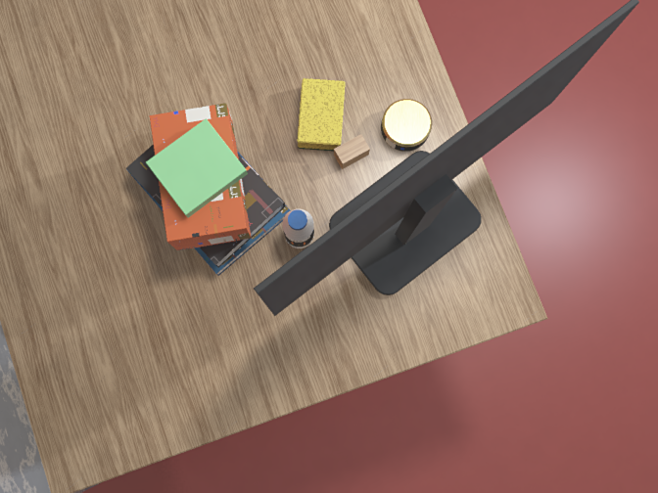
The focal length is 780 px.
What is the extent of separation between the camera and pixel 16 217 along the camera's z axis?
1.315 meters

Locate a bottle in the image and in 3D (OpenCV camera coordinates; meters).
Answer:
[299,228], at (-0.046, -0.028, 1.187)

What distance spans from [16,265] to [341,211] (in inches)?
21.92

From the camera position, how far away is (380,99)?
4.452 ft

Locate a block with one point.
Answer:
(352, 152)

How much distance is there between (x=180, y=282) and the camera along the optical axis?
1301 mm

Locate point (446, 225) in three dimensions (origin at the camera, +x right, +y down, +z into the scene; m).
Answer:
(0.198, -0.035, 1.313)

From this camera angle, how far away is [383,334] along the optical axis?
129.2cm

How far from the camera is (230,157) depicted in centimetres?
115.6

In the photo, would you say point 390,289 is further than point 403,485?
No

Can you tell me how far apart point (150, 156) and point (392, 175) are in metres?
0.406

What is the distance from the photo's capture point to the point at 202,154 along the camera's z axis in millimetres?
1157

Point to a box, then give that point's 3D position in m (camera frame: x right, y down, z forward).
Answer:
(197, 167), at (-0.196, -0.117, 1.153)

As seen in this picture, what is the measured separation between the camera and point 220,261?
1262 millimetres

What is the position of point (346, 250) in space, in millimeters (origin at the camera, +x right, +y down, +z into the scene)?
(23, 6, 1046)

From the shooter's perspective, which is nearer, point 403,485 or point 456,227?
point 456,227

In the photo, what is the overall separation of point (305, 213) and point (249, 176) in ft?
0.448

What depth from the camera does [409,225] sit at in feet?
3.841

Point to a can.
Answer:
(406, 124)

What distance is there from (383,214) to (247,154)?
1.422 feet
